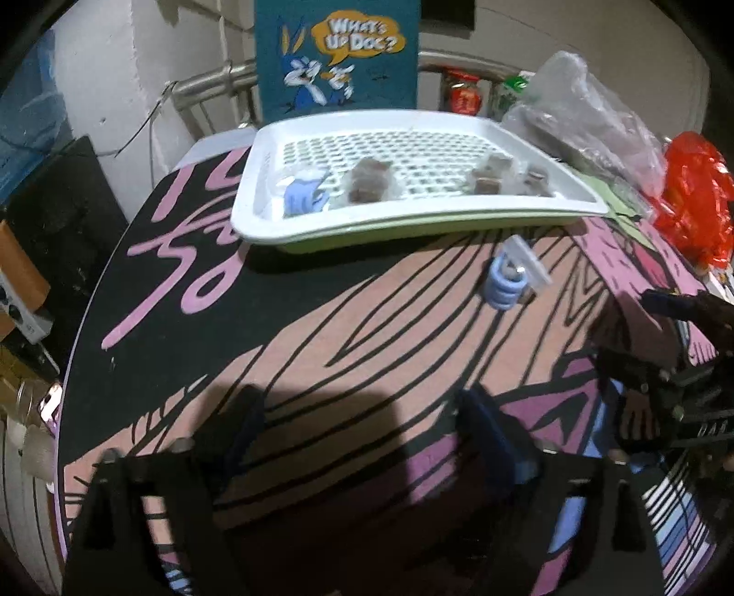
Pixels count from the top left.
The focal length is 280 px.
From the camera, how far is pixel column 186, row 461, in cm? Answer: 6.1 cm
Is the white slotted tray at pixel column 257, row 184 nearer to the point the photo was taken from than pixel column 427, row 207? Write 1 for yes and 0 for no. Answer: 0
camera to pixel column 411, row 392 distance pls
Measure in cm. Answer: 12.1 cm
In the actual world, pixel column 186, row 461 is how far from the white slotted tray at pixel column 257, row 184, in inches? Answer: 6.9 in
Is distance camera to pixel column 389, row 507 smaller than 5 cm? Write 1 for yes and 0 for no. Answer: 0
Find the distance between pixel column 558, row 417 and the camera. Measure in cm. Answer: 10.6 cm
